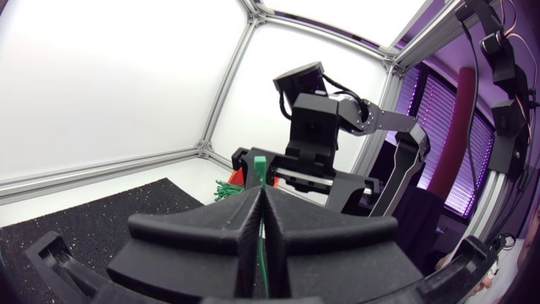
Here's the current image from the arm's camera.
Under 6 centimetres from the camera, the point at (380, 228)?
Yes.
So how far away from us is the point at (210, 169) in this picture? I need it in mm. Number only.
828
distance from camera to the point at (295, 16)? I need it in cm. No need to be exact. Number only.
82
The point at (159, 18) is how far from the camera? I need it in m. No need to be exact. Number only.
0.42
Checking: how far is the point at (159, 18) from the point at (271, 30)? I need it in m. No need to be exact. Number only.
0.58
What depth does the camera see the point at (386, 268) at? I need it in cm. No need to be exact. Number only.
3
